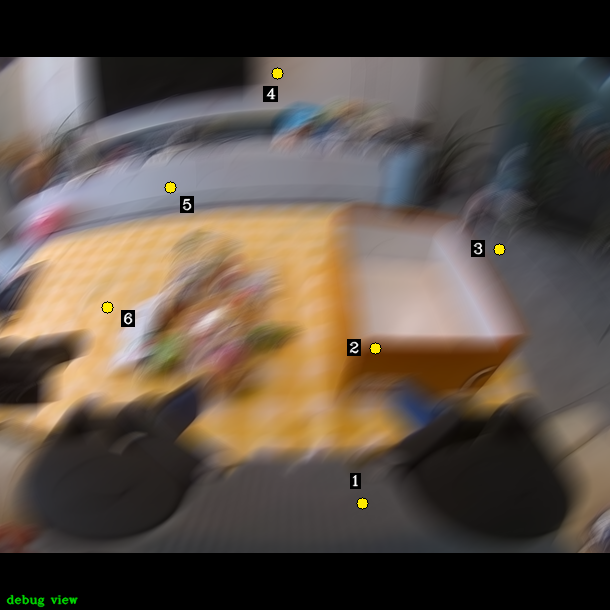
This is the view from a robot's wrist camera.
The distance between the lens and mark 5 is 1614 millimetres.
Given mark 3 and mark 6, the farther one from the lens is mark 3.
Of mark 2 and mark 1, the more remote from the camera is mark 2.
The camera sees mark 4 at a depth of 1327 millimetres.
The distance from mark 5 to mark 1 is 2001 millimetres.
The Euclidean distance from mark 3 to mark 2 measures 1703 millimetres.
